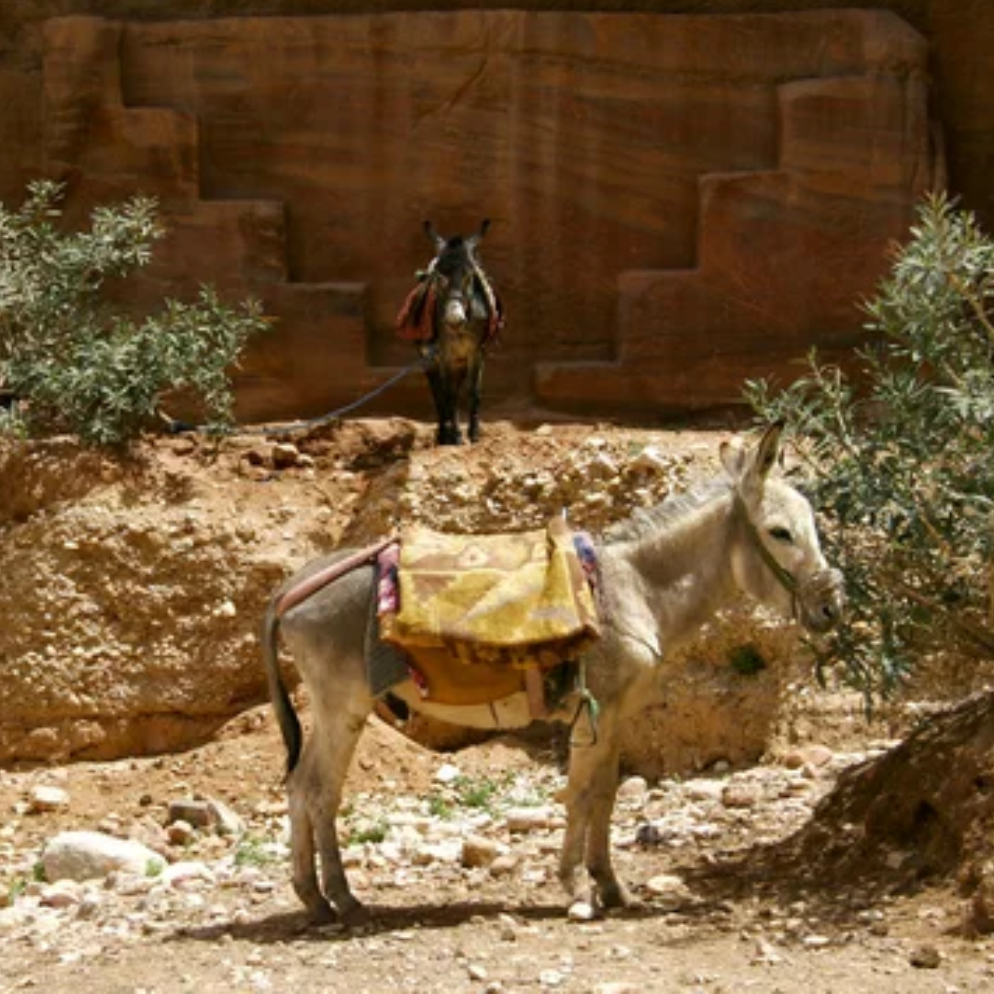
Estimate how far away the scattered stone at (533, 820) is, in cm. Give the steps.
Edges: (505, 823), (562, 820)
Real size ≈ 30.3 cm
Size in the image = √((562 − 505)² + (823 − 820)²) = 57 px
Focal length ≈ 2060 px
Depth = focal length × real size ÷ size in the image = 2060 × 30.3 ÷ 57 = 1095.1 cm
